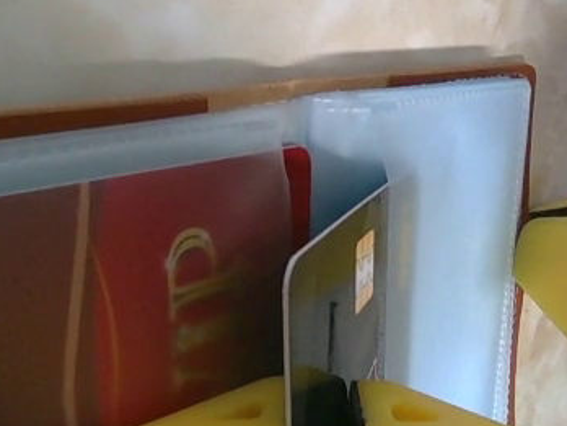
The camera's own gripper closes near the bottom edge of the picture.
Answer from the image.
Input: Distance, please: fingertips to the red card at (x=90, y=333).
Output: approximately 39 millimetres
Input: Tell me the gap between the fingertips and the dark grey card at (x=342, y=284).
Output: approximately 19 millimetres
